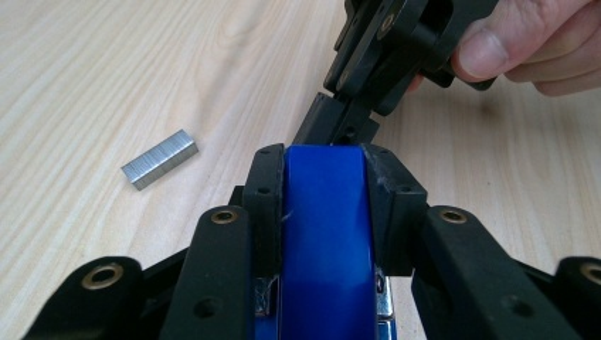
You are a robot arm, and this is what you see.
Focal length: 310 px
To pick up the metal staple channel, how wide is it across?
Around 0.5 inches.

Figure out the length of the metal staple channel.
Around 1.4 inches.

